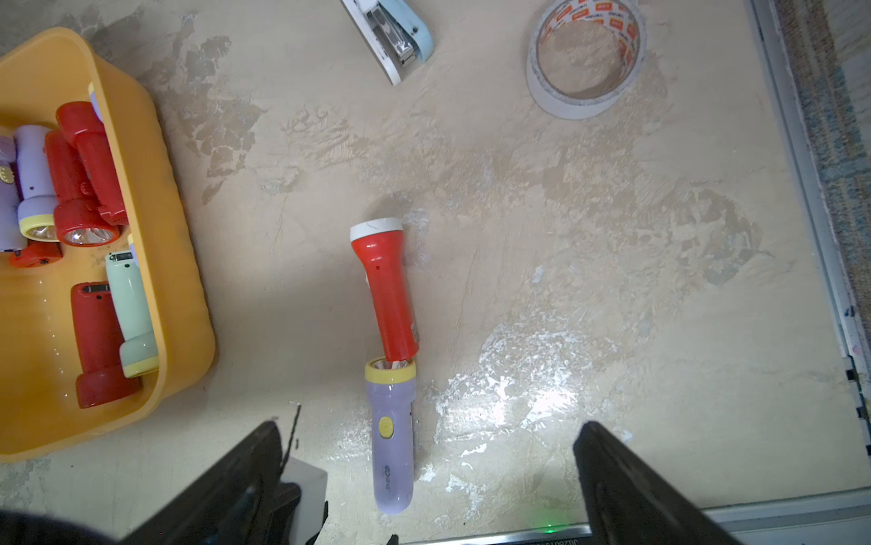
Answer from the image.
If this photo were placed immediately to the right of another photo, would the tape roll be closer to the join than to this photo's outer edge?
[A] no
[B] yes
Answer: [A]
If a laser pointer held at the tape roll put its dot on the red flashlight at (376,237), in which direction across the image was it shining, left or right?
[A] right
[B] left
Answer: [B]
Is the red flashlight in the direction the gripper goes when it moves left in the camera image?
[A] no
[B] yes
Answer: [B]
